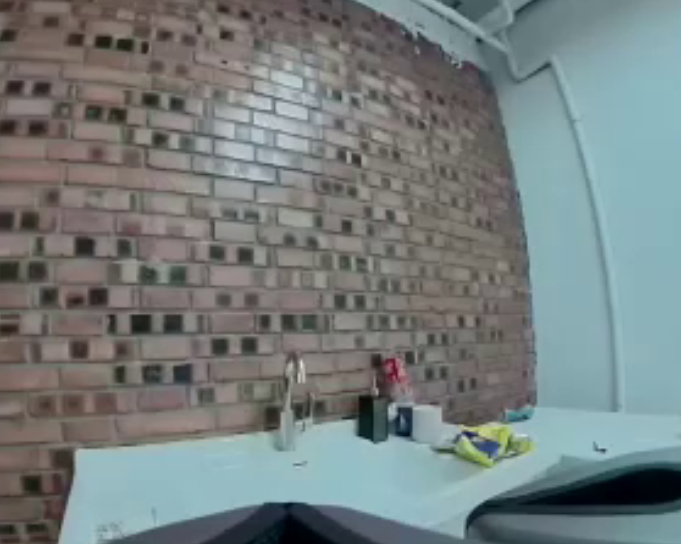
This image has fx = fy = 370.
(1) Where in the image do you see the vanity, and how far from the camera (in cm)?
Solution: (233,476), 68.1 centimetres
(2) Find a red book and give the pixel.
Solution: There isn't a red book in this view.
(3) Depth to point (530,379), please.
Solution: Roughly 165.1 centimetres.
(4) Camera-wise, point (74,298) or point (311,308), which is closer?
Solution: Point (74,298) is closest.
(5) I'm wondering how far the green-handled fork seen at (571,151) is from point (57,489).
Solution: I don't see any green-handled fork in this image.
